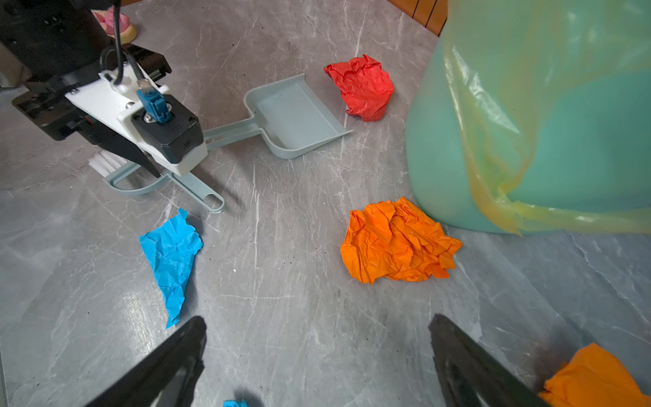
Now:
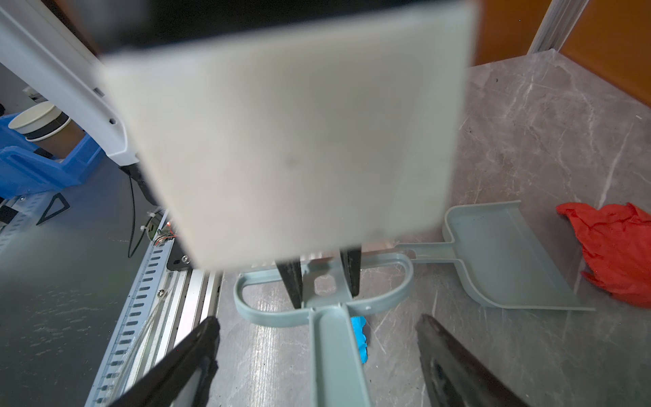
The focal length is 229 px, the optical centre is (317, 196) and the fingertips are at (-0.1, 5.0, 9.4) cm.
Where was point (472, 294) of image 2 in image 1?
[278, 152]
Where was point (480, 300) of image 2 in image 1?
[285, 154]
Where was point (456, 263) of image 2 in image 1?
[261, 133]
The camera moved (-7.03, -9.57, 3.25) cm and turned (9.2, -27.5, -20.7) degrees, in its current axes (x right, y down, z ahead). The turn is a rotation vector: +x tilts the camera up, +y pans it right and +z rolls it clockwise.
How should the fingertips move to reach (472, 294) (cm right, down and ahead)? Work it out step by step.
In image 1: (278, 152)
Lens distortion: small, but non-square pixels can throw off triangulation
Depth by eye ≈ 25.2 cm
Right of the camera ≈ 17.1 cm
Down from the camera ≈ 10.1 cm
Offset = (right, down, depth) - fingertips = (17.1, 10.1, 25.2) - (-0.1, 5.0, 9.4) = (17.2, 5.1, 15.8) cm
Between the fingers? no
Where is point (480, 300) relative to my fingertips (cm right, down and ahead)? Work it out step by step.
In image 1: (285, 154)
Lens distortion: small, but non-square pixels can throw off triangulation
Depth by eye ≈ 24.7 cm
Right of the camera ≈ 17.6 cm
Down from the camera ≈ 10.6 cm
Offset = (right, down, depth) - fingertips = (17.6, 10.6, 24.7) - (-0.1, 5.0, 9.4) = (17.7, 5.6, 15.3) cm
Between the fingers? no
